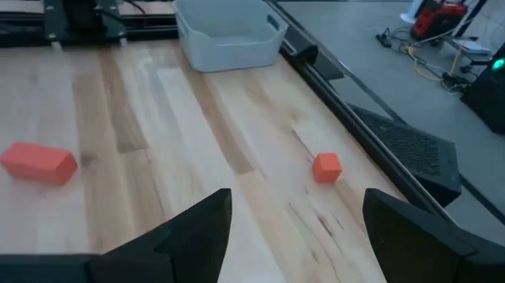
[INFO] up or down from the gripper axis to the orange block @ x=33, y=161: down
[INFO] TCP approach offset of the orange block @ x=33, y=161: 7.3 inches
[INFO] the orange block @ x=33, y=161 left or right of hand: left
